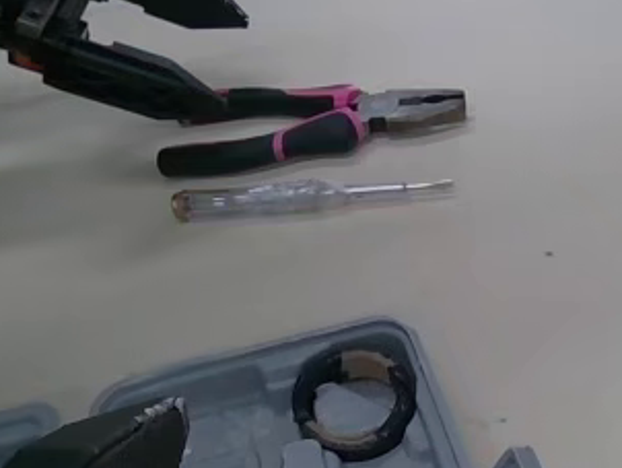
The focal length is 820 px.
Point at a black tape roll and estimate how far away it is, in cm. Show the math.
Location: (342, 363)
Edge pixels: (293, 404), (415, 404)
Size in the image = 415 - 293 = 122 px
True size: about 4.4 cm
Distance from the camera = focal length * true size / size in the image = 820 * 4.4 / 122 = 29.6 cm
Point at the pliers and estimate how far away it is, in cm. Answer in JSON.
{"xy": [338, 114], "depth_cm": 41.9}
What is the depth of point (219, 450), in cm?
29.4
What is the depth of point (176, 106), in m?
0.392
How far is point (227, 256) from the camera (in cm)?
38.1
